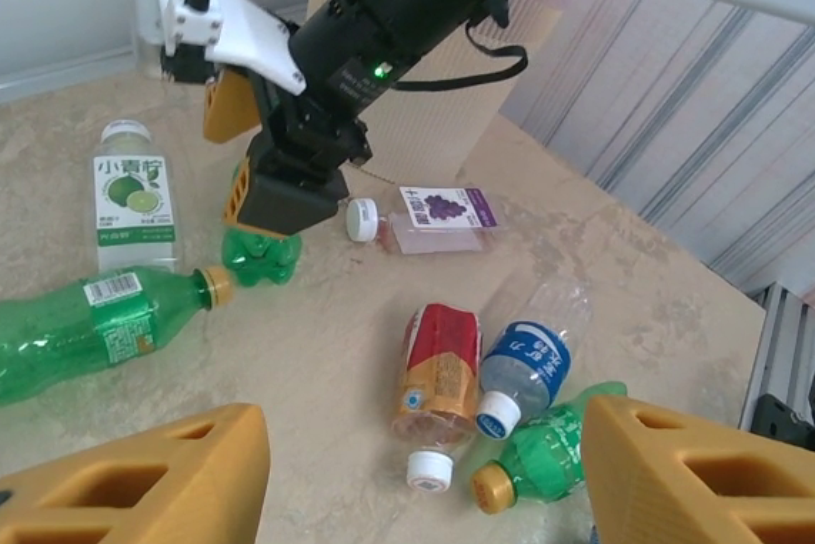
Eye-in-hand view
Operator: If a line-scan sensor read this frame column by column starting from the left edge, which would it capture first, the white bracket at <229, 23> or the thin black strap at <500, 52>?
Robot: the white bracket
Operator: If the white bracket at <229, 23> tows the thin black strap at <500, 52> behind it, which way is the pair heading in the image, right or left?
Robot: left
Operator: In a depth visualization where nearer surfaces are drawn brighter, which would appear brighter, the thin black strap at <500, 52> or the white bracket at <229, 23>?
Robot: the white bracket
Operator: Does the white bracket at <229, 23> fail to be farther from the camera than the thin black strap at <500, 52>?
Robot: yes
